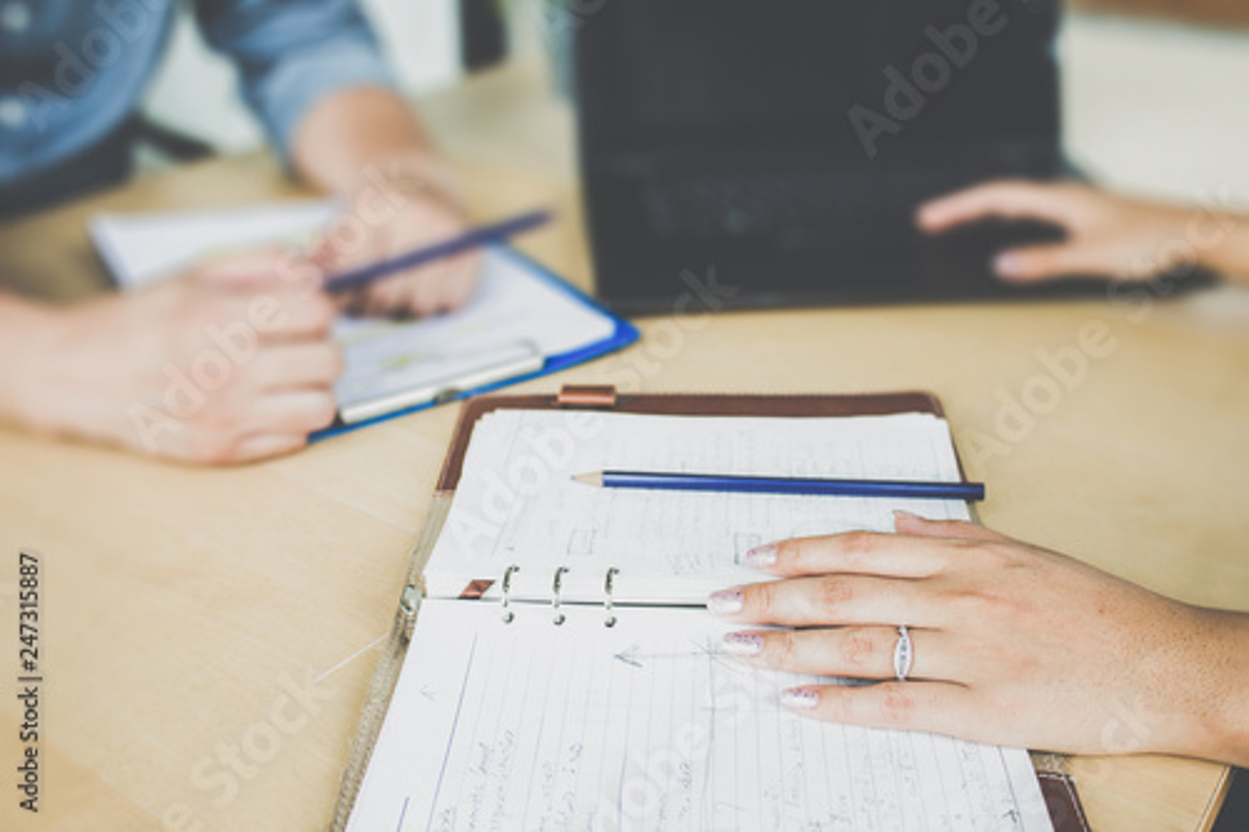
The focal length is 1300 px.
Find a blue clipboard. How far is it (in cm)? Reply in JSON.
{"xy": [523, 376], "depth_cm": 65.6}
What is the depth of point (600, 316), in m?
0.708
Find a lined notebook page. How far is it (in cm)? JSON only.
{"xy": [650, 740], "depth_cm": 45.9}
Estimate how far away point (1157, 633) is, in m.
0.473
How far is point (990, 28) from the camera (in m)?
0.815
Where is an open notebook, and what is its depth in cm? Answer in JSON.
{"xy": [650, 645], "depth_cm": 49.1}
